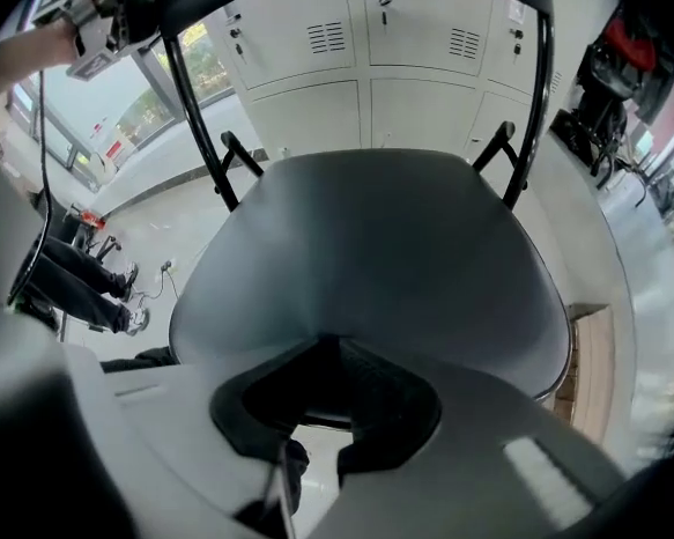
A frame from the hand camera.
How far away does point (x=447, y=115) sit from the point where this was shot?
about 15.3 in
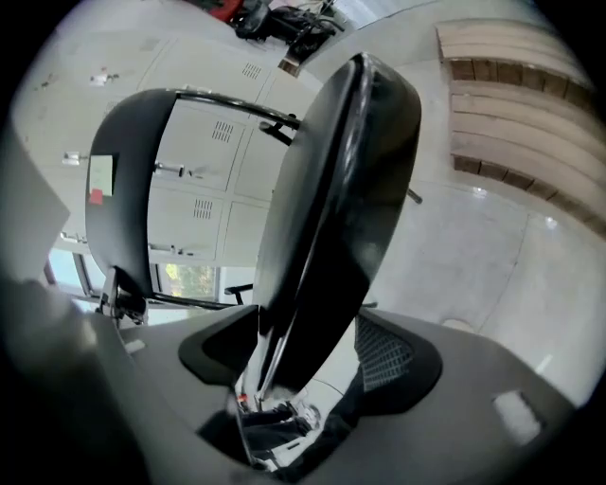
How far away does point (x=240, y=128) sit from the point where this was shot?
about 16.3 in
